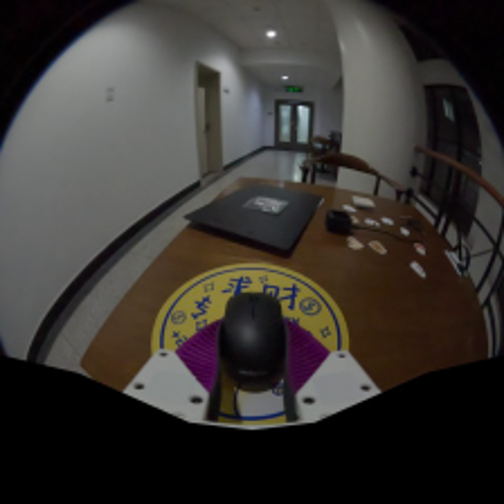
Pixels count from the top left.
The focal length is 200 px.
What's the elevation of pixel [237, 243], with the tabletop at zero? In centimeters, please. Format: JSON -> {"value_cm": 0.0}
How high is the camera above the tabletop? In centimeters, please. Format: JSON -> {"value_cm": 19.0}
